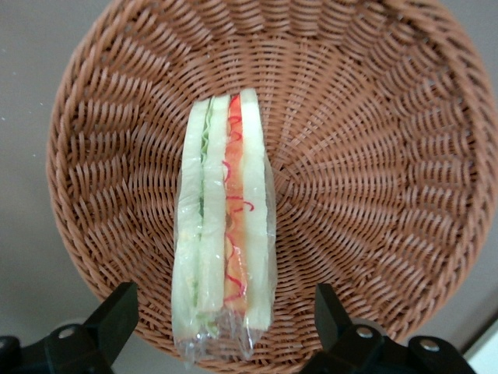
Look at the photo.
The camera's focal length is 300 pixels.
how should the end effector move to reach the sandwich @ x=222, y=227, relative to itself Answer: 0.3cm to the left / 3.5cm up / 0.4cm back
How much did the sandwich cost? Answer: The photo doesn't show a price, so I can't tell what the sandwich cost.
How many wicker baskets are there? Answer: One basket.
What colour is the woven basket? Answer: The woven basket is brown.
